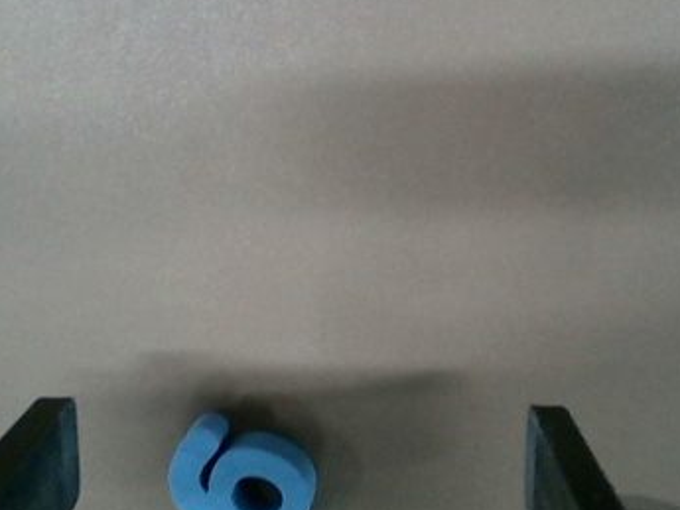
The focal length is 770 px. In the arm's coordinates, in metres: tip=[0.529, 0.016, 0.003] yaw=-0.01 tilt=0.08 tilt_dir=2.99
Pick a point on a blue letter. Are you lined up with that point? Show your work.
Blue letter: at (243, 483)
Where the gripper would land: (309, 419)
Gap right in the image ≈ -0.016 m
Gap up in the image ≈ -0.014 m
Image right, in the arm's axes = (cos(yaw), sin(yaw)) = (cos(-0.01), sin(-0.01)) = (1.000, -0.010)
Image up, in the arm's axes = (-sin(yaw), cos(yaw)) = (0.010, 1.000)
Move = gap right × image right + gap up × image up = -0.016 × (1.000, -0.010) + (-0.014) × (0.010, 1.000) = (-0.016, -0.014) m
Goal = tip + move = (0.529, 0.016) + (-0.016, -0.014) = (0.513, 0.002) m
Distance to move = √((-0.016)² + (-0.014)²) = 0.021 m
Lined up (within 0.02 m)? 0.021 ≥ 0.02, so no
